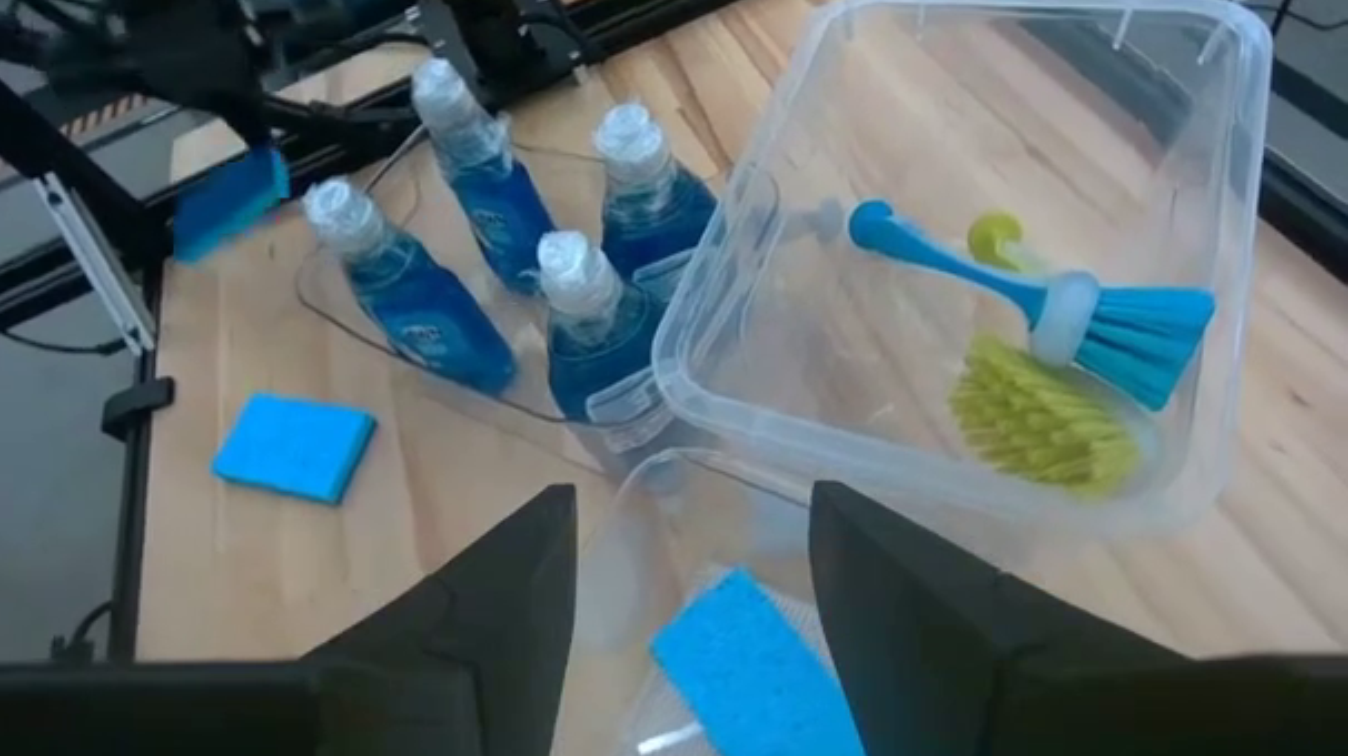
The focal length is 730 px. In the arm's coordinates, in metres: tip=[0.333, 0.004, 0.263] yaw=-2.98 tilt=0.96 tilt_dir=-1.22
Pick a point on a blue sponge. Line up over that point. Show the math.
Blue sponge: pixel (761, 694)
Spot straight below the gripper: (808, 736)
Error right in the picture ≈ -0.018 m
Error up in the picture ≈ 0.018 m
Picture right, in the arm's axes = (cos(yaw), sin(yaw)) = (cos(-2.98), sin(-2.98)) = (-0.987, -0.161)
Picture up, in the arm's axes = (-sin(yaw), cos(yaw)) = (0.161, -0.987)
Move = error right × picture right + error up × picture up = -0.018 × (-0.987, -0.161) + 0.018 × (0.161, -0.987) = (0.021, -0.015) m
New position = tip + move = (0.333, 0.004) + (0.021, -0.015) = (0.354, -0.011) m
Length of the move = √(0.021² + (-0.015)²) = 0.026 m
Already lined up (within 0.02 m)? 0.026 ≥ 0.02, so no
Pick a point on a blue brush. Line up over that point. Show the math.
Blue brush: pixel (1128, 330)
Spot straight below the gripper: (808, 736)
Error right in the picture ≈ 0.120 m
Error up in the picture ≈ 0.094 m
Picture right, in the arm's axes = (cos(yaw), sin(yaw)) = (cos(-2.98), sin(-2.98)) = (-0.987, -0.161)
Picture up, in the arm's axes = (-sin(yaw), cos(yaw)) = (0.161, -0.987)
Move = error right × picture right + error up × picture up = 0.120 × (-0.987, -0.161) + 0.094 × (0.161, -0.987) = (-0.103, -0.112) m
New position = tip + move = (0.333, 0.004) + (-0.103, -0.112) = (0.230, -0.108) m
Length of the move = √((-0.103)² + (-0.112)²) = 0.152 m
Already lined up (within 0.02 m)? 0.152 ≥ 0.02, so no
